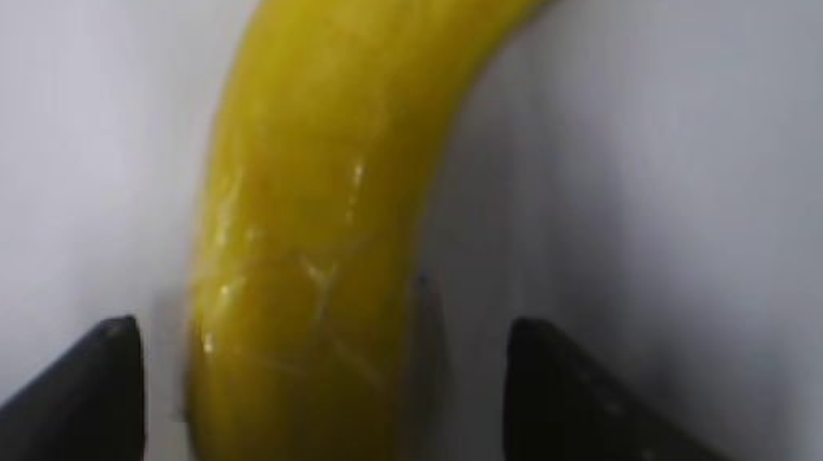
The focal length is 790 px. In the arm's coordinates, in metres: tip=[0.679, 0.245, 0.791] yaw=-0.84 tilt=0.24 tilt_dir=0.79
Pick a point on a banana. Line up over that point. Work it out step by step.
Banana: at (368, 37)
Where the gripper would land: (326, 381)
Gap right in the image ~ 0.004 m
Gap up in the image ~ 0.051 m
Image right, in the arm's axes = (cos(yaw), sin(yaw)) = (cos(-0.84), sin(-0.84)) = (0.667, -0.745)
Image up, in the arm's axes = (-sin(yaw), cos(yaw)) = (0.745, 0.667)
Move = gap right * image right + gap up * image up = 0.004 * (0.667, -0.745) + 0.051 * (0.745, 0.667) = (0.041, 0.031) m
New position = tip + move = (0.679, 0.245) + (0.041, 0.031) = (0.720, 0.276) m
Length of the move = sqrt(0.041**2 + 0.031**2) = 0.051 m
Lined up already (within 0.02 m)? 0.051 >= 0.02, so no
